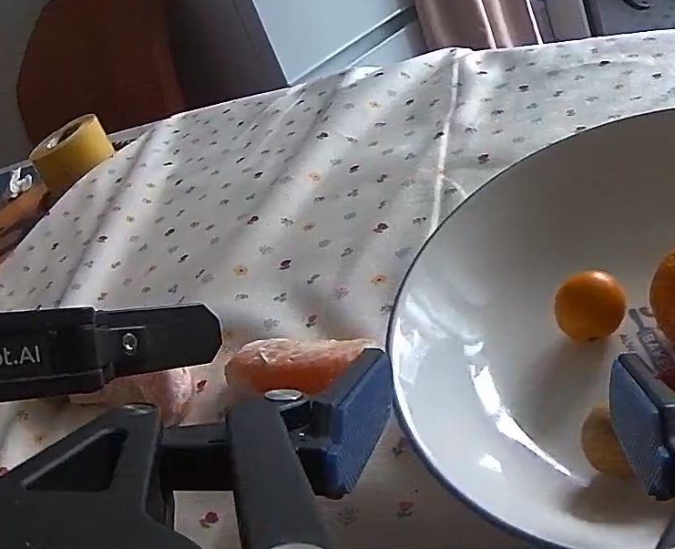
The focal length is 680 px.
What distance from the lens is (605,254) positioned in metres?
0.260

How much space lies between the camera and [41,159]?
612 millimetres

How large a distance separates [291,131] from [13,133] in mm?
1082

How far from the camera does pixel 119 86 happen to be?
3.821ft

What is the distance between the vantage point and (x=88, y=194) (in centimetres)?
56.8

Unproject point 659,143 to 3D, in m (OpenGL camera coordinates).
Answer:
(0.135, 0.055, -0.261)

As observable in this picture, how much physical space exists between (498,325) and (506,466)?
68mm

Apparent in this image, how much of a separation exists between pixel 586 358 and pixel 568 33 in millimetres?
1504

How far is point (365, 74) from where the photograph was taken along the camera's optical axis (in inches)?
21.57

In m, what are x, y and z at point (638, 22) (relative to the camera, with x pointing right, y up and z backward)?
(0.810, 0.695, -1.647)

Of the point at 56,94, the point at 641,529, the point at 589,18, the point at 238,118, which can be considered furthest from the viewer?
the point at 589,18

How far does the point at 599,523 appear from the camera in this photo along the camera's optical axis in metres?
0.165

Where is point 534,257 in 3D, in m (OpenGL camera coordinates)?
(0.079, 0.006, -0.265)

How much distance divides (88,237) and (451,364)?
1.238 ft

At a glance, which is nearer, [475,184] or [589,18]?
[475,184]

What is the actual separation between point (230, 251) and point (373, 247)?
3.66 inches

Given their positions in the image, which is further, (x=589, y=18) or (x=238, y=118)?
(x=589, y=18)

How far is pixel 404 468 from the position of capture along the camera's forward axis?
233 mm

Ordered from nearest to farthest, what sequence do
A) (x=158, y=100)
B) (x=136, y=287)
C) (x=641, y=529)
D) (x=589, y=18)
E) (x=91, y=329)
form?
(x=641, y=529), (x=91, y=329), (x=136, y=287), (x=158, y=100), (x=589, y=18)

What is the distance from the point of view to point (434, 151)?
393 mm

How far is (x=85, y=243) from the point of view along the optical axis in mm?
513

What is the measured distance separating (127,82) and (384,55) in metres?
0.476
